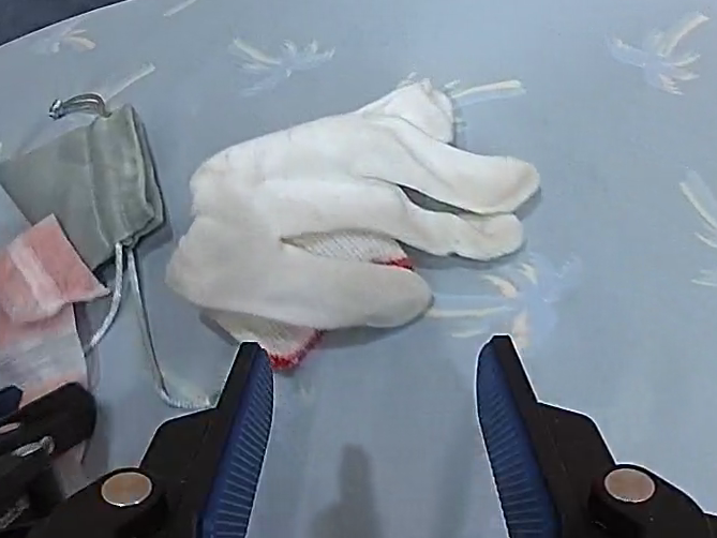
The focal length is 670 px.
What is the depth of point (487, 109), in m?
0.24
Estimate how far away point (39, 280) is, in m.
0.22
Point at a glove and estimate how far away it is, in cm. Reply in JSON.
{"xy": [301, 220], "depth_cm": 19.7}
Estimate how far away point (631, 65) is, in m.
0.24
